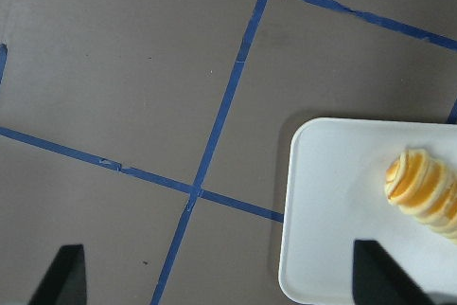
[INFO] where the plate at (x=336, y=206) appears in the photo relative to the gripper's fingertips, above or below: Above.
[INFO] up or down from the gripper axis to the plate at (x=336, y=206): Down.
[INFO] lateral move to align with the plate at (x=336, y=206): Right: 154 millimetres.
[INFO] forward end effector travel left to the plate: 318 millimetres.
